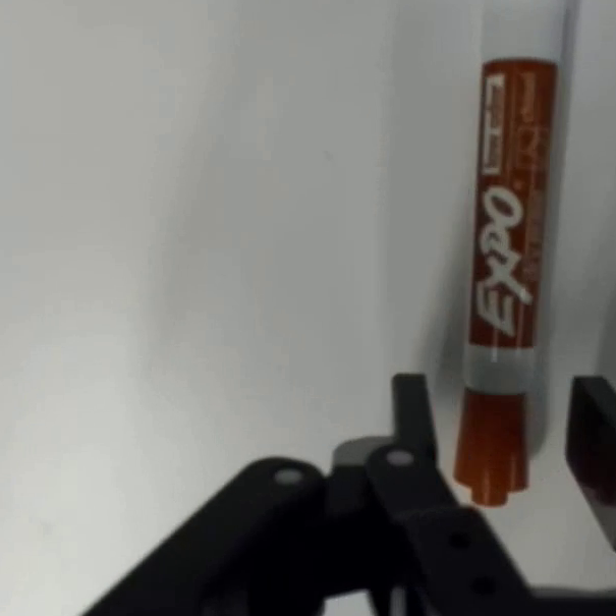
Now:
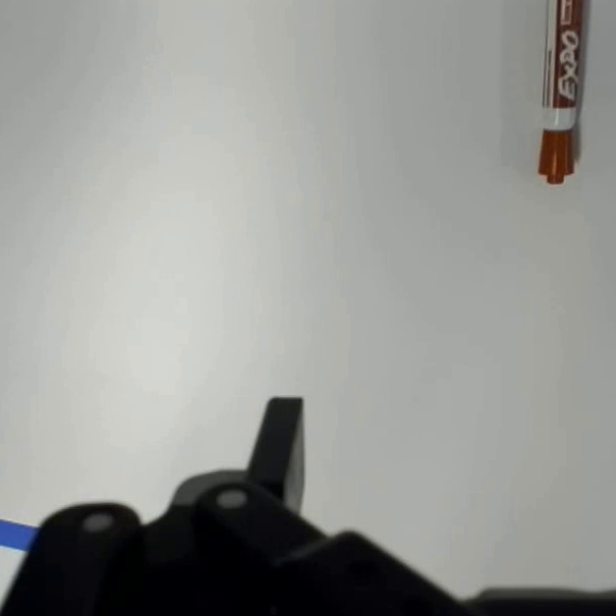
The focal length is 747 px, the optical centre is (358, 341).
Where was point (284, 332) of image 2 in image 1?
out of view
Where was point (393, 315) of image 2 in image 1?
out of view
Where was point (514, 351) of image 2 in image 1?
out of view
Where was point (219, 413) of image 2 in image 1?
out of view
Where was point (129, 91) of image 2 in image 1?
out of view
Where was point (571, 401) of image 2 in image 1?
out of view
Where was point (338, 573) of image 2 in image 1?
on the gripper
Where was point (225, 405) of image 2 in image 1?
out of view
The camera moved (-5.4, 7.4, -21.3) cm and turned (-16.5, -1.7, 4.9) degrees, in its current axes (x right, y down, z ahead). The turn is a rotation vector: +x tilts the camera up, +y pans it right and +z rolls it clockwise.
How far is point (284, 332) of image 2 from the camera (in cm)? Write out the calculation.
Same point in image 1: out of view, so can't triangulate
Estimated depth ≈ 46.4 cm
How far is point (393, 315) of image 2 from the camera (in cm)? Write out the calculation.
Same point in image 1: out of view, so can't triangulate
Estimated depth ≈ 45.6 cm
